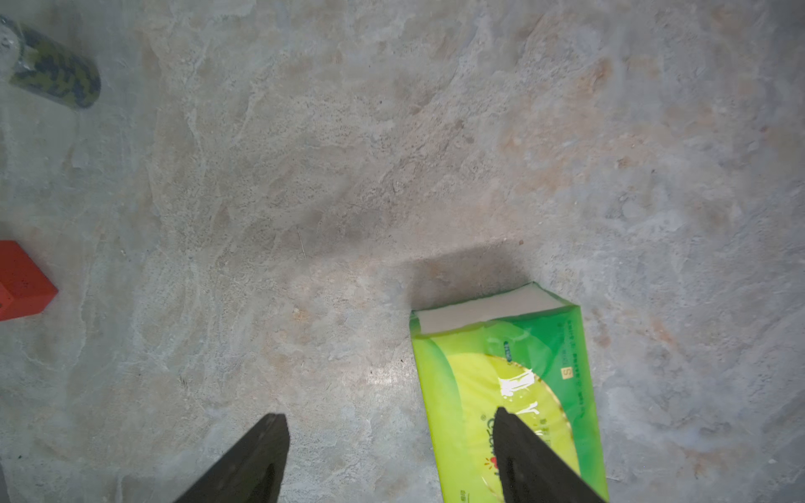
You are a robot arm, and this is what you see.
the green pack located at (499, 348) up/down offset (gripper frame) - Down by 2 cm.
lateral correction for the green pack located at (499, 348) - Right.
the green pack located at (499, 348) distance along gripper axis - 5 cm.
